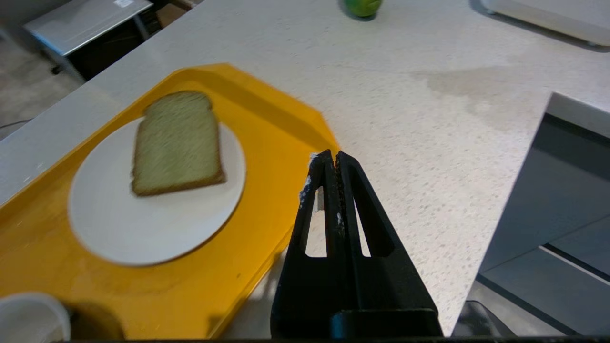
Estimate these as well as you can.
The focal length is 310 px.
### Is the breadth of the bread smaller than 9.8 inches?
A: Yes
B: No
A

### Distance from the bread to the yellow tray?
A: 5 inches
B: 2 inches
A

